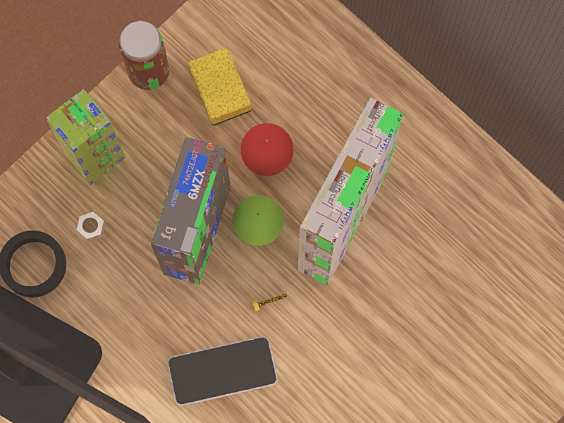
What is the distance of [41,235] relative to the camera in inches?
82.71

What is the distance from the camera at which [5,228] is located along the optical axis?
212.9 cm

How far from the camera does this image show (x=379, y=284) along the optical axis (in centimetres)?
210.4

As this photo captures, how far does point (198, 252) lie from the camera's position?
1.974 meters

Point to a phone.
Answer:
[222,371]

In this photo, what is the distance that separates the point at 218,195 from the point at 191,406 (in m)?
0.326

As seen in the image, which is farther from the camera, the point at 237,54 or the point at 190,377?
the point at 237,54

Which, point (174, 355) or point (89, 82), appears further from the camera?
point (89, 82)

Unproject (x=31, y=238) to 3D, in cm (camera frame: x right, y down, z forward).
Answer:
(-39.0, 4.2, 210.0)

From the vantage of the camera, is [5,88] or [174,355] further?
[5,88]

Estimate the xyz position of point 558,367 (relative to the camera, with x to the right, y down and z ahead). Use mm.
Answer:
(425, 240, 2071)

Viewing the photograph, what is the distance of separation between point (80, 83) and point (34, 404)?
1066 mm

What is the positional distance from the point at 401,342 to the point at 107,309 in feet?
1.504

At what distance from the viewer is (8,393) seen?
6.736 ft

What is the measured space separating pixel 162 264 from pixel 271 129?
0.891 ft

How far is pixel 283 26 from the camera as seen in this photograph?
221.3 cm

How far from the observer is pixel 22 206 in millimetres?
2137

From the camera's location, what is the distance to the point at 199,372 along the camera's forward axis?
206.2 cm
